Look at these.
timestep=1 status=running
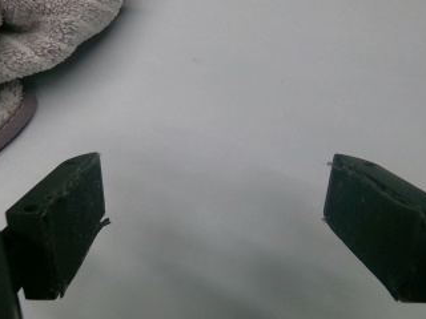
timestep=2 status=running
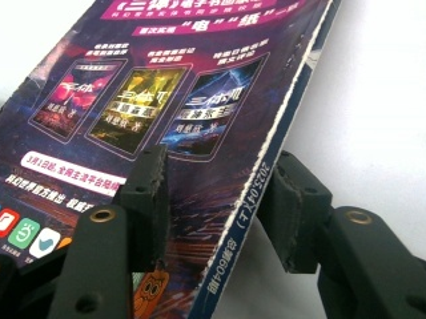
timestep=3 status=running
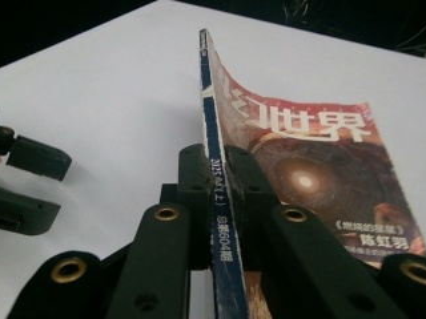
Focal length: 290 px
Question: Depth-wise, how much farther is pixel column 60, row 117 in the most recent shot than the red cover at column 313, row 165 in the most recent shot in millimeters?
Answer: 53 millimetres.

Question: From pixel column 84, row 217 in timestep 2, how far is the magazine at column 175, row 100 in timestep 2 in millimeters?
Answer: 97 millimetres.

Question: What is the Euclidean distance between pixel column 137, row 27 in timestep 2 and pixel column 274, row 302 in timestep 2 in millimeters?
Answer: 188 millimetres.

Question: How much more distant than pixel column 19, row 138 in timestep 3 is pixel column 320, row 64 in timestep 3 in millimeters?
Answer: 168 millimetres.

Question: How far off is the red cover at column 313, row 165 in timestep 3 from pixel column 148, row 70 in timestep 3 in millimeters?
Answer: 228 millimetres.

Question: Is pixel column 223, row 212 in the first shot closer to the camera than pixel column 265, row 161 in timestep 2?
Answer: No.

